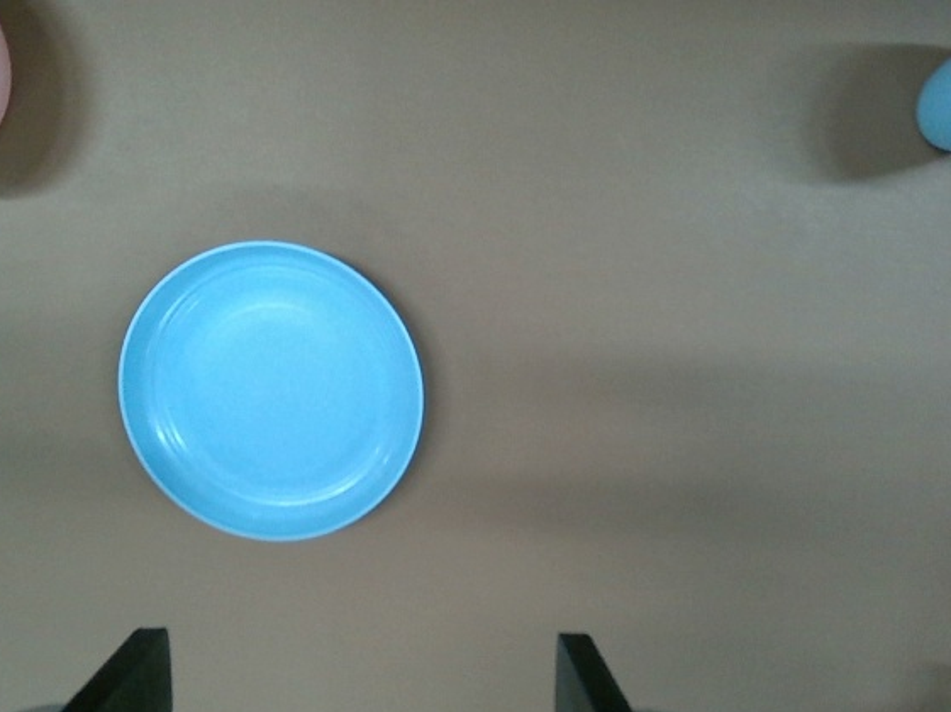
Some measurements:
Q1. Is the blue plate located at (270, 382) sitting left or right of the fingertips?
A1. left

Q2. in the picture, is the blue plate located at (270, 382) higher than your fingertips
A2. yes

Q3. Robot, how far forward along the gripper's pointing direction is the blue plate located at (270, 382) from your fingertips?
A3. roughly 28.5 centimeters

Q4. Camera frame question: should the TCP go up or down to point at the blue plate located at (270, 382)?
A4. up

